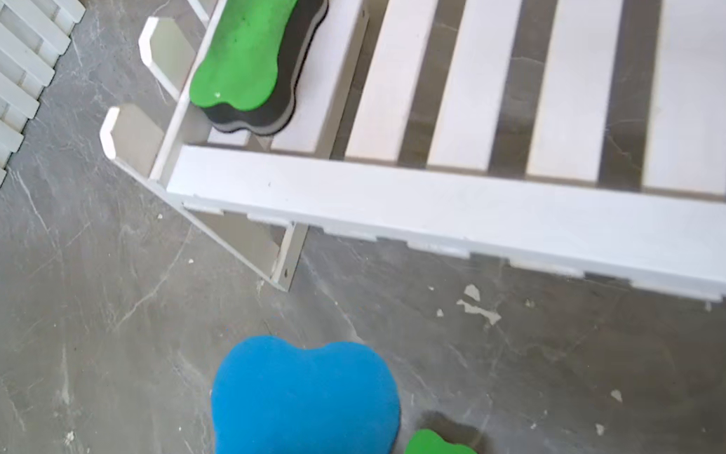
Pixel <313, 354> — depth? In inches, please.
It's 3.9in away.
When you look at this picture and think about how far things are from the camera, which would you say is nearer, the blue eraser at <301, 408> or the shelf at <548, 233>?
The nearer one is the blue eraser.
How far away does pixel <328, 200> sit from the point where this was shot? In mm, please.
About 160mm from the camera.
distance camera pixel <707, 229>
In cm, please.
13.8cm, roughly.
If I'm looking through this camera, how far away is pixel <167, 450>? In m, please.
It's about 0.280m away.
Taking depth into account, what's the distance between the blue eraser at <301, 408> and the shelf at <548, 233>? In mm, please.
They're about 87mm apart.
